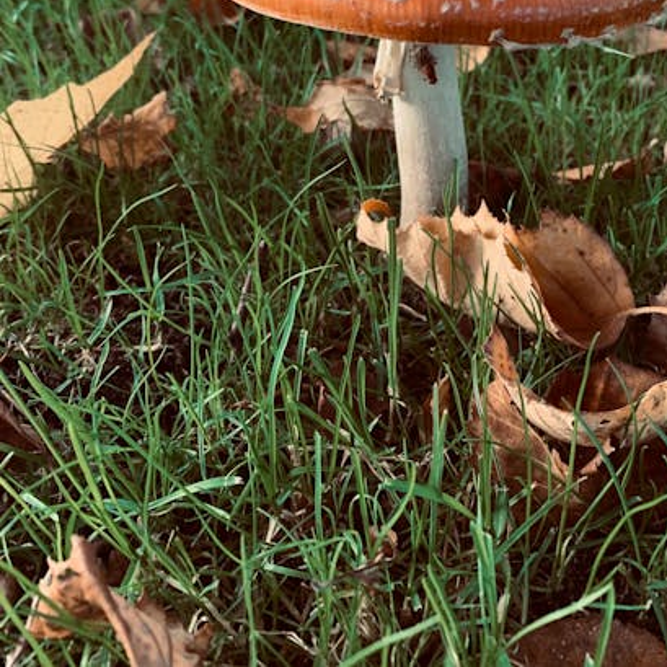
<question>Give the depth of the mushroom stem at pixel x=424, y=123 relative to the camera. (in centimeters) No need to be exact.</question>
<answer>Close to 45 cm.</answer>
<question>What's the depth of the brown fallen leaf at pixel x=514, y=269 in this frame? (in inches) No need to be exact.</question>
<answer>Its depth is about 15 in.</answer>
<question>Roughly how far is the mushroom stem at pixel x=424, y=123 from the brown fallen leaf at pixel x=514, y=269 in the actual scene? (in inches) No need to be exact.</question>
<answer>About 3 in.</answer>
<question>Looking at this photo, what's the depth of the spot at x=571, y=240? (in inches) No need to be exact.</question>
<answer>Approximately 16 in.</answer>
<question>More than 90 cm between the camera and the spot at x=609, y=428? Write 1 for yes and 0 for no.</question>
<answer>0</answer>
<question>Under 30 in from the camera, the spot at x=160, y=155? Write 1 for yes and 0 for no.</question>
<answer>1</answer>
